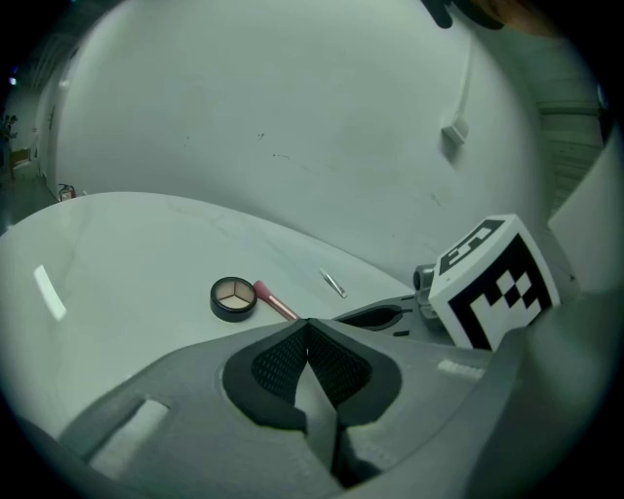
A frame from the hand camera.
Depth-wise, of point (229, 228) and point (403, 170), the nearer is point (229, 228).
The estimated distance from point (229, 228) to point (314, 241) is 9.4 inches.
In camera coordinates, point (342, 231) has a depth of 18.0 inches.
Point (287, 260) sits 11.0 inches from the camera.
